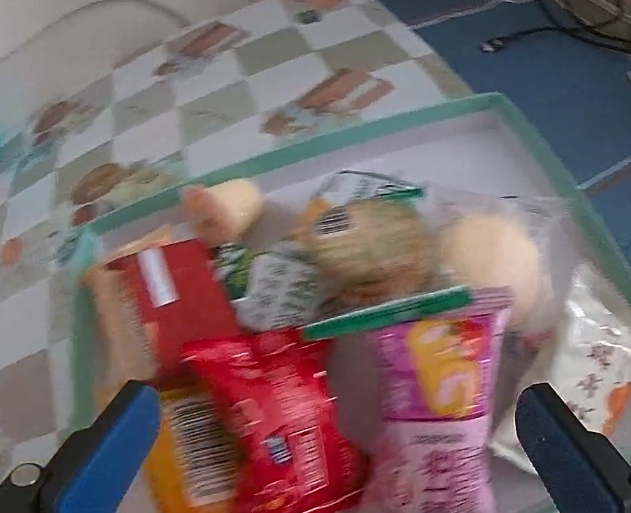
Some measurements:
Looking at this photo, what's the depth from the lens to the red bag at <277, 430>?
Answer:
0.144 m
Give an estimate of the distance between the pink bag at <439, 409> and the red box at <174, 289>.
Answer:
0.123 m
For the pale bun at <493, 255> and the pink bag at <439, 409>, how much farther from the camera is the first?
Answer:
0.028 m
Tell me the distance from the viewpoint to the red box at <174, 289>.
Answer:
0.187 m
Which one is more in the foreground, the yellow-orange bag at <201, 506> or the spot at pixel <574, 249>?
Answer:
The yellow-orange bag at <201, 506>
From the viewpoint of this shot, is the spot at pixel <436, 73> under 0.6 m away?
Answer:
Yes
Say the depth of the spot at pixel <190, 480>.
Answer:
0.151 m
